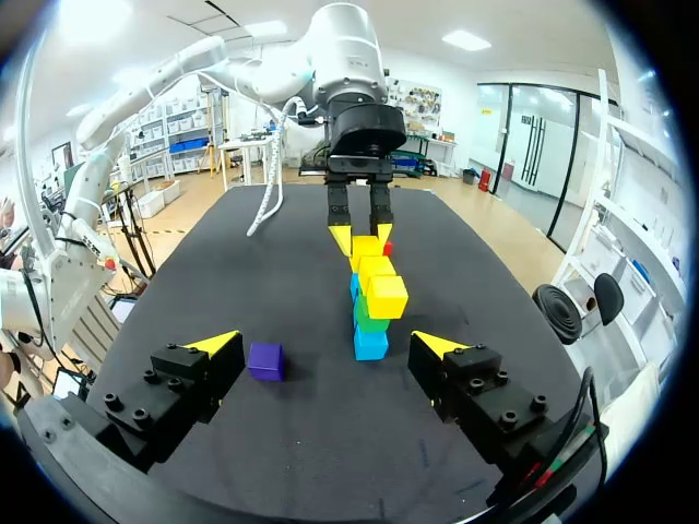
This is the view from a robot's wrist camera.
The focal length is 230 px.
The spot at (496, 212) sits 9 feet from the camera.
